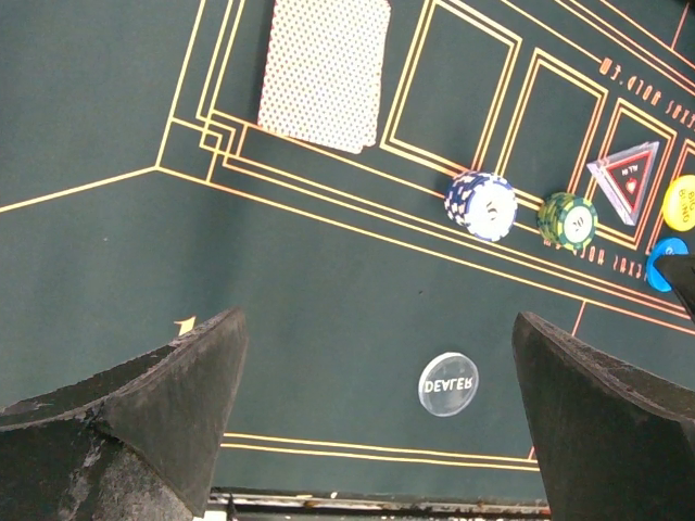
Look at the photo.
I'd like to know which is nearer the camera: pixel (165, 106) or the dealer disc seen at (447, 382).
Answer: pixel (165, 106)
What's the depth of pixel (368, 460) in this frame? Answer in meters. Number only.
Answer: 0.347
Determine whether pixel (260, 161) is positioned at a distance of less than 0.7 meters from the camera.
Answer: Yep
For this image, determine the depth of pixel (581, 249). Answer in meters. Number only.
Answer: 0.376
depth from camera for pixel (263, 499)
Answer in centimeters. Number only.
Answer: 32.7
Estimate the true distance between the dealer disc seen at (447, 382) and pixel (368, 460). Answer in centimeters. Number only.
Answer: 8.3
